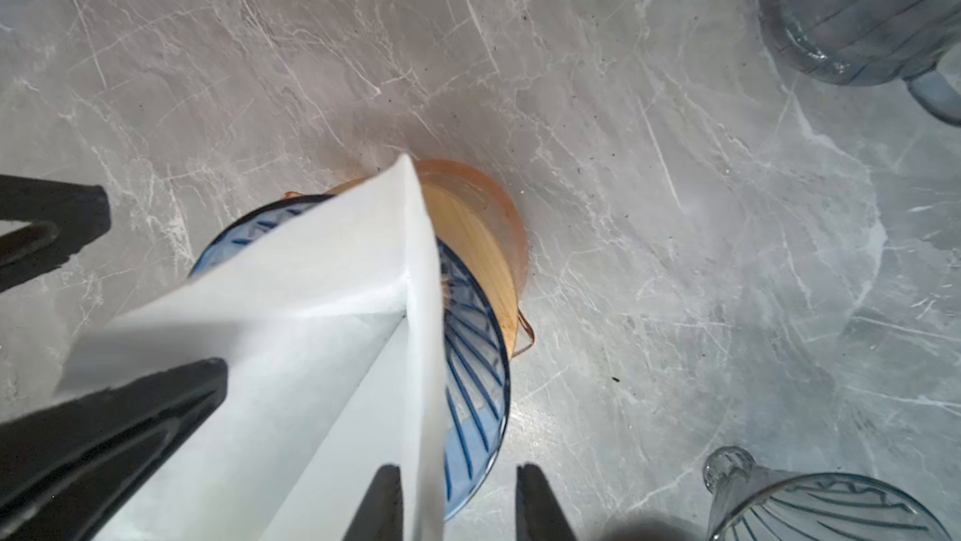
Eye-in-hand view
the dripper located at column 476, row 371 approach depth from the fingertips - 3.1 cm.
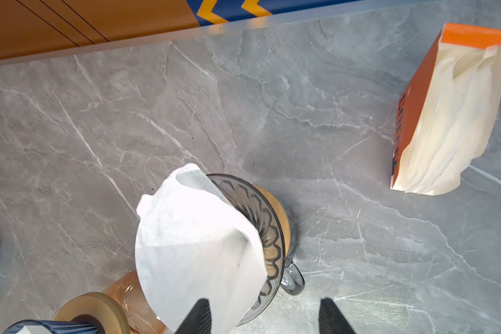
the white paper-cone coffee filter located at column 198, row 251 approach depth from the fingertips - 5.8 cm.
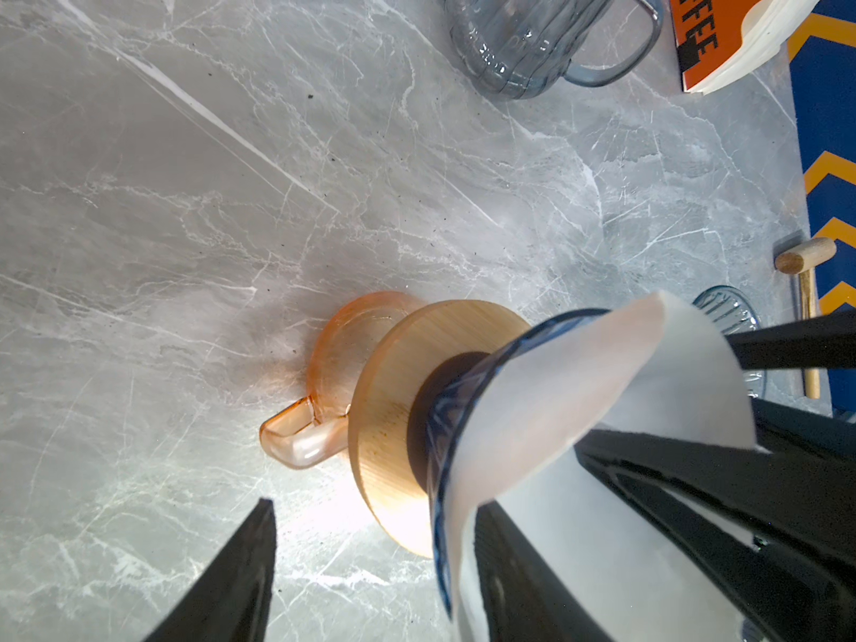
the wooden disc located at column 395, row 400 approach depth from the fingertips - 4.5 cm.
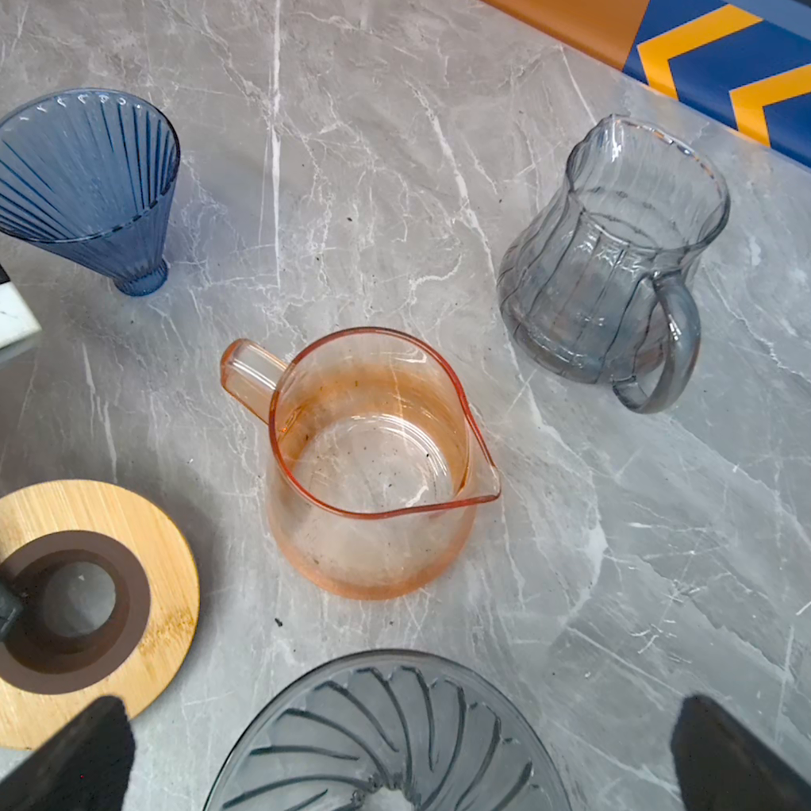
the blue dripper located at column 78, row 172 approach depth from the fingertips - 24.5 cm.
